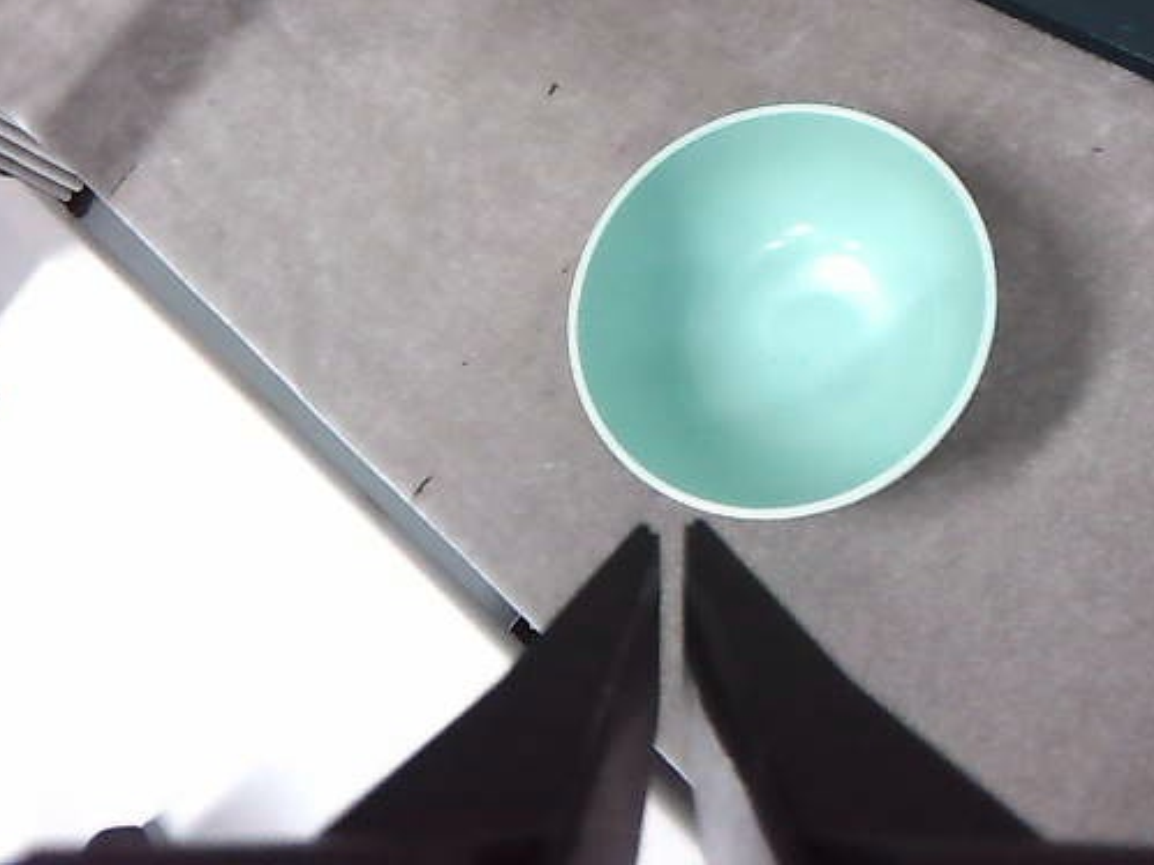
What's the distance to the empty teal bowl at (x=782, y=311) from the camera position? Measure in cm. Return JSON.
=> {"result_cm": 34.2}
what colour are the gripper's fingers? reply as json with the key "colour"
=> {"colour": "black"}
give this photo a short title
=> gripper beside an empty bowl
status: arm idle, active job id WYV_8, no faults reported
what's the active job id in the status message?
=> the active job id is WYV_8.
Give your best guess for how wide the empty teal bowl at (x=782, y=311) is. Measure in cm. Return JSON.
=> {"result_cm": 12.4}
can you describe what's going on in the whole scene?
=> a dark two-fingered gripper points in from the bottom edge towards an empty mint green bowl on a mottled grey-brown surface. a bright white area with a metallic grey edge fills the lower left, and a dark object pokes in at the top right corner.
